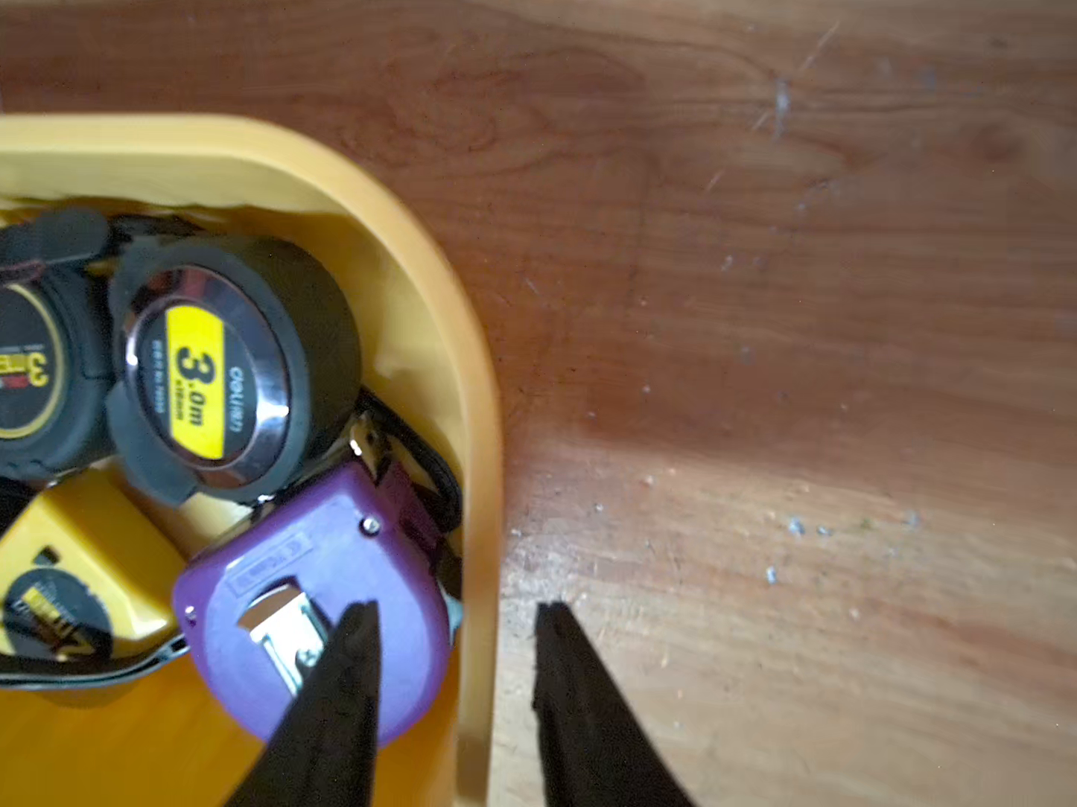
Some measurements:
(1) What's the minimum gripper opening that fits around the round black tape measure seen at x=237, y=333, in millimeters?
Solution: 56 mm
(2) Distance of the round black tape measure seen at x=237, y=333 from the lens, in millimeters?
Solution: 108 mm
